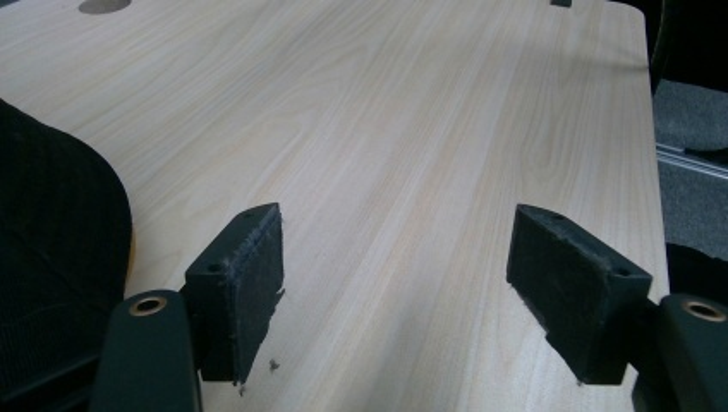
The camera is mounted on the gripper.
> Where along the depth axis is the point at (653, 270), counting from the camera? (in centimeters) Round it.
approx. 19 cm
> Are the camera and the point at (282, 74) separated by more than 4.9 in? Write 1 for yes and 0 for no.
1
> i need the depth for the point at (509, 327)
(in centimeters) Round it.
approx. 17 cm
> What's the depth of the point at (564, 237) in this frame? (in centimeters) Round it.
approx. 8 cm
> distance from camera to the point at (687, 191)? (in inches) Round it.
approx. 48 in
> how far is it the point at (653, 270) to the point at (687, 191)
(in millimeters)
approx. 1363 mm
